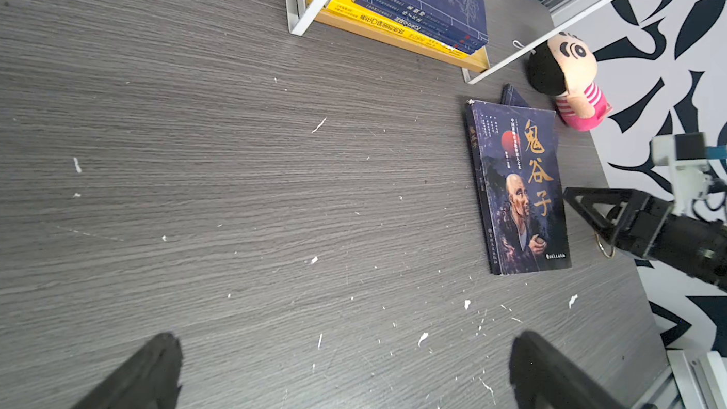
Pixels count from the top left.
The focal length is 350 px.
How far away does the plush doll @ (x=563, y=69) sit from the point where this was shot in cm?
About 57.6 cm from the camera.
what depth is the navy book @ (x=511, y=134) at
[cm]
I'd say 48.0 cm.
Tell me how long the plush doll @ (x=563, y=69) is, end to end. [cm]
Maybe 17.2 cm.
